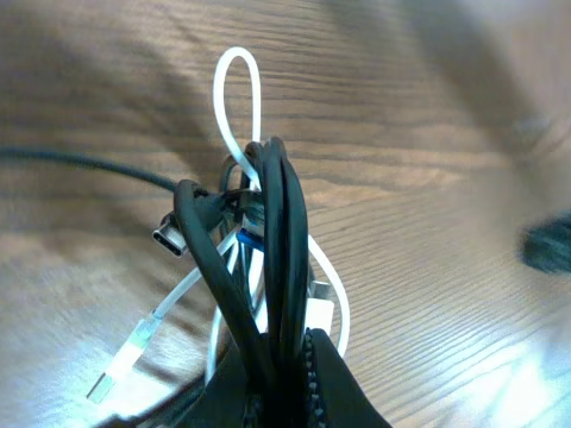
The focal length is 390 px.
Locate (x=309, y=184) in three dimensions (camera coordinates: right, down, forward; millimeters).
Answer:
(16, -19, 255)

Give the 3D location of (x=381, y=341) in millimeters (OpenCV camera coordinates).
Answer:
(68, 91, 274)

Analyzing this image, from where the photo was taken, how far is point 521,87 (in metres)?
0.428

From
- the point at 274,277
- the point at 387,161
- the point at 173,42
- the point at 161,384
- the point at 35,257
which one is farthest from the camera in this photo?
the point at 387,161

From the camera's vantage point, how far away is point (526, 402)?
0.364 meters

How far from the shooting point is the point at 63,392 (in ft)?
0.557

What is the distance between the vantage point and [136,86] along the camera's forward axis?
201 mm

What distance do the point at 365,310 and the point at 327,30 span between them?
0.202 meters

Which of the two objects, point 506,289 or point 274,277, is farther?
point 506,289

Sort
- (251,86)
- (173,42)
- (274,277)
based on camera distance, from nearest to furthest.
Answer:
(274,277)
(173,42)
(251,86)

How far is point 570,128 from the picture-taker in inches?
19.08

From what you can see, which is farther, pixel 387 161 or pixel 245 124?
pixel 387 161

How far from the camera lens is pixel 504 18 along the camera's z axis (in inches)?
16.72

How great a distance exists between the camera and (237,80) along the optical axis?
0.768 ft

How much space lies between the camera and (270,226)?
0.093m

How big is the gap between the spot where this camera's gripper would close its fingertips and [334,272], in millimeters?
165

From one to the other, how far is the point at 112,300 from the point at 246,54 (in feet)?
0.532

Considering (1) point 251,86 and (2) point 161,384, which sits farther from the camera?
(1) point 251,86

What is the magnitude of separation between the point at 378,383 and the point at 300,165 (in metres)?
0.161

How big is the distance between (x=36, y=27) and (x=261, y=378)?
0.194 m

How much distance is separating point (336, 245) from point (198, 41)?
153mm

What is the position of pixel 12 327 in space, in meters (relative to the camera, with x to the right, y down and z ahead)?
(-0.116, 0.048, 0.163)

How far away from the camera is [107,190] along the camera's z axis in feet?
0.619

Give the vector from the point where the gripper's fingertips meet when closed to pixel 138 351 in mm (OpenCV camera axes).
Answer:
(-70, 32, 90)

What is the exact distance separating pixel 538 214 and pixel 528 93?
139mm

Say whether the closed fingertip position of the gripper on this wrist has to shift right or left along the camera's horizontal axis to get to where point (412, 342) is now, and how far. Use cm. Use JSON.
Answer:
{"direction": "right", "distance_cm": 9.6}

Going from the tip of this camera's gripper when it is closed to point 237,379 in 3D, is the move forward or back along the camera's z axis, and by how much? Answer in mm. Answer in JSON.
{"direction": "back", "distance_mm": 28}
